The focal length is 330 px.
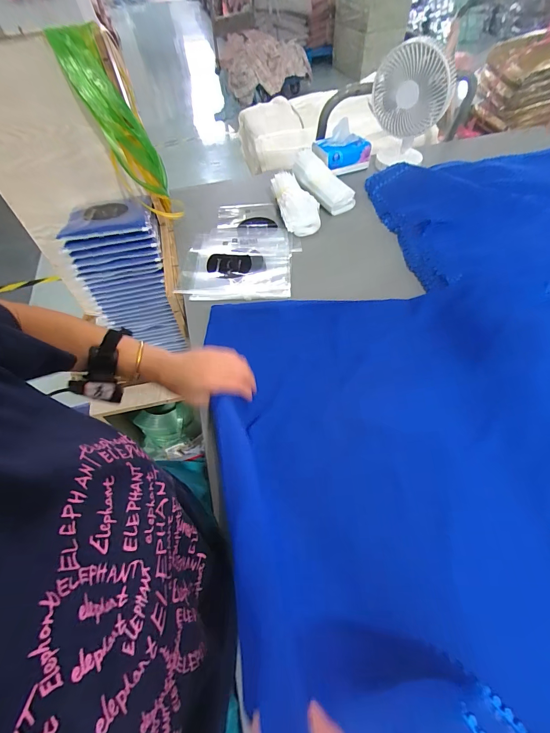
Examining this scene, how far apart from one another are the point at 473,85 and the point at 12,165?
1.268m

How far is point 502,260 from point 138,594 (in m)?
0.733

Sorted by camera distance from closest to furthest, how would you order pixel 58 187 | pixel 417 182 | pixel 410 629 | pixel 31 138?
1. pixel 410 629
2. pixel 31 138
3. pixel 58 187
4. pixel 417 182

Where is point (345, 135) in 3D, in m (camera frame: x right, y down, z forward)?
(0.183, -0.604, 0.864)

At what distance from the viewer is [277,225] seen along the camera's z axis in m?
0.788

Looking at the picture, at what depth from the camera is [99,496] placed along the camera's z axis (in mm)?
233

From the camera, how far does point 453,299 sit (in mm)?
583

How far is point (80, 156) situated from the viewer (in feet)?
2.216

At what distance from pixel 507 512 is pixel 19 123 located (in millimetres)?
1021

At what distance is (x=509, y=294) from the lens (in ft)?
1.851

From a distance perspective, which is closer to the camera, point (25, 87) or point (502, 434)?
point (502, 434)

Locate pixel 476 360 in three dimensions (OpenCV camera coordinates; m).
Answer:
(0.315, -0.009, 0.515)

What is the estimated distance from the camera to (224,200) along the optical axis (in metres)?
0.852

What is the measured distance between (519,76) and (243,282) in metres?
1.500

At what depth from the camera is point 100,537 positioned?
224 millimetres

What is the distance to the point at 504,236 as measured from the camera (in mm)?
652

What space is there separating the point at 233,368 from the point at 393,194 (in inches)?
25.13

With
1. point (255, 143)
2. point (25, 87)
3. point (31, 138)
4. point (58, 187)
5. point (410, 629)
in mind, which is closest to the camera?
point (410, 629)

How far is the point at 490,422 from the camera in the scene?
18.68 inches

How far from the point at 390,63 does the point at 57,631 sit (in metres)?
1.085

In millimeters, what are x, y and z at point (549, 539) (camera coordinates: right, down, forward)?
(343, 216, 414)

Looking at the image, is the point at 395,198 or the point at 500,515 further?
the point at 395,198

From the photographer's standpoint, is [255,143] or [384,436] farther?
[255,143]
